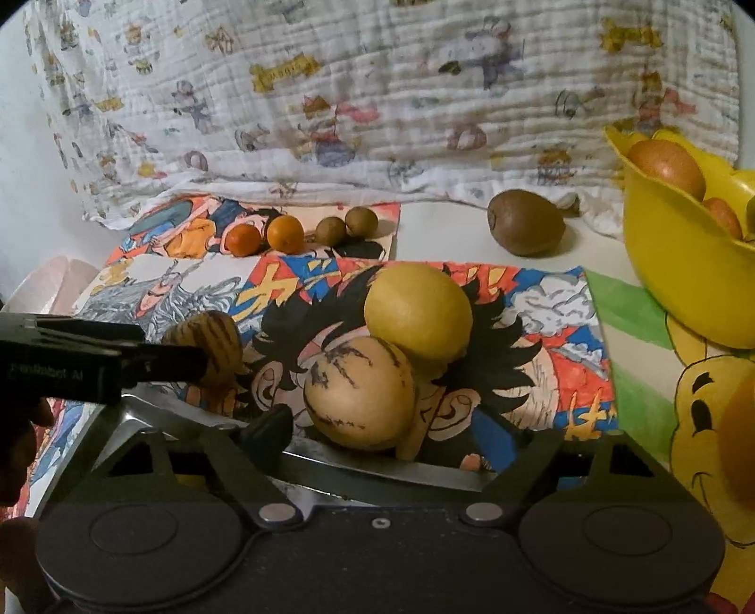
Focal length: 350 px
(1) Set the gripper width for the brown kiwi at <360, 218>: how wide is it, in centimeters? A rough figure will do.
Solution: Roughly 3 cm
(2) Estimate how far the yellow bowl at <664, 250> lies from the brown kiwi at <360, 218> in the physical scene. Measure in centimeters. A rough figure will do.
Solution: Roughly 24 cm
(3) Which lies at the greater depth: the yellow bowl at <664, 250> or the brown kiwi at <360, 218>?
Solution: The brown kiwi
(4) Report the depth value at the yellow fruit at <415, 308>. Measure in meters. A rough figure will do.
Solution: Roughly 0.17 m
